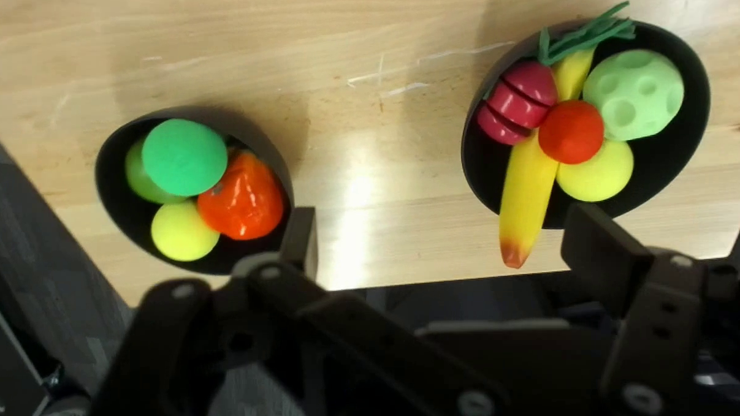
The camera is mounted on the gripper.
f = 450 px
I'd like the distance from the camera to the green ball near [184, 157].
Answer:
33 cm
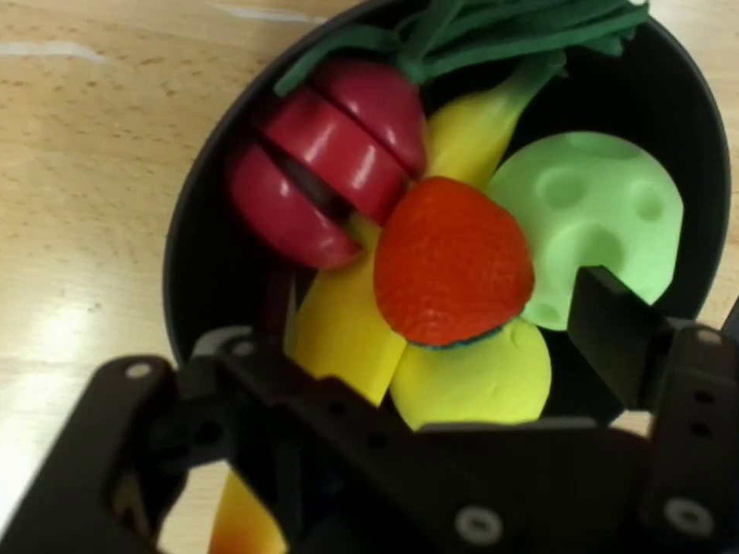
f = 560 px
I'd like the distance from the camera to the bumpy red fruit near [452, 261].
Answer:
15 cm
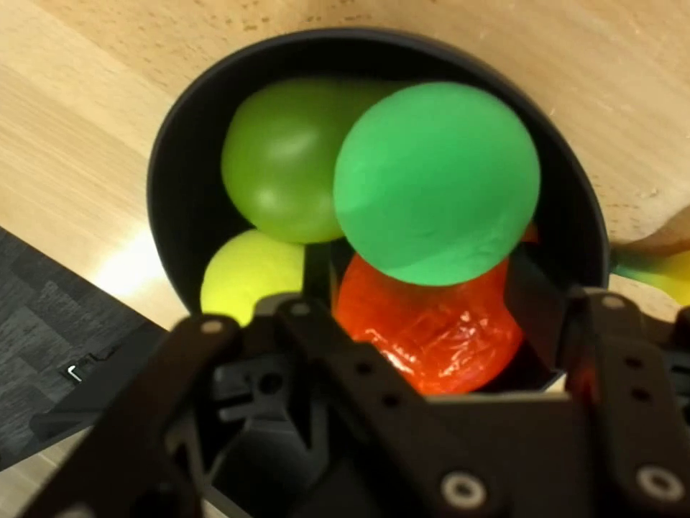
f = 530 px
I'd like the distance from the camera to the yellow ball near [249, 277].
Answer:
19 cm
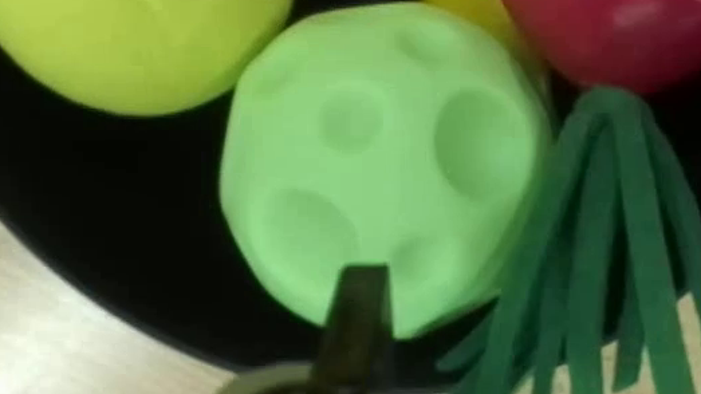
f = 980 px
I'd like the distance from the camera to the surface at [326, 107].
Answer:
17 cm
